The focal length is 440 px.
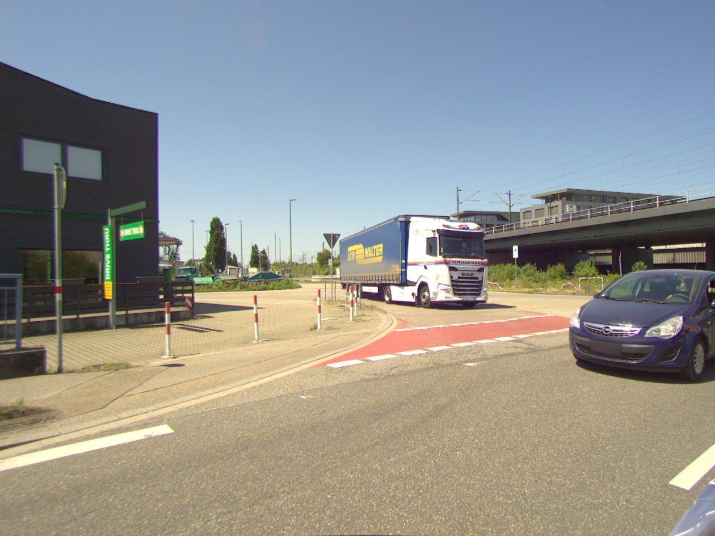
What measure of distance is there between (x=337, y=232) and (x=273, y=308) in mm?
5300

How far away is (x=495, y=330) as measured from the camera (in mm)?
10637

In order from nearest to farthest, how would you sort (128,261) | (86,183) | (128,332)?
(128,332)
(86,183)
(128,261)

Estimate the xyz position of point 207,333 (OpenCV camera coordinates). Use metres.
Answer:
(-3.83, 1.62, 11.47)

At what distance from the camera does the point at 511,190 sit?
76709 mm

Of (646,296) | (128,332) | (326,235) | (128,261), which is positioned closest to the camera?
(646,296)

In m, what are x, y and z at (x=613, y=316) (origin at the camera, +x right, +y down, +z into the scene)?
(3.60, 0.66, 6.15)

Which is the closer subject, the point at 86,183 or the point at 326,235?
the point at 86,183

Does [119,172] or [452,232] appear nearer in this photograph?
[119,172]

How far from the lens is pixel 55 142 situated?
1474cm

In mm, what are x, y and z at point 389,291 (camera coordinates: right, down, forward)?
(1665, 1198, 22984)

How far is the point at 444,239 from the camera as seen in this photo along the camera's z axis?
20.5 metres

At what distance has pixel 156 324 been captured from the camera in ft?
43.7

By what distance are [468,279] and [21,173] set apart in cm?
1585

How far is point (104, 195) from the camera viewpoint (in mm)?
15640

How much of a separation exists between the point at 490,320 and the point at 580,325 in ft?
22.0

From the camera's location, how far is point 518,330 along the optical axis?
35.0 feet

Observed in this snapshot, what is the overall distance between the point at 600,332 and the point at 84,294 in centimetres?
1281

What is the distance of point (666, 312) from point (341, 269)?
27933mm

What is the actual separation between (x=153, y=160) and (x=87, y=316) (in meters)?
6.47

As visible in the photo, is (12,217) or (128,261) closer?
(12,217)

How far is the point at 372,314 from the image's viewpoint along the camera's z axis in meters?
15.2

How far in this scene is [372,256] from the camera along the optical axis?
25462 mm
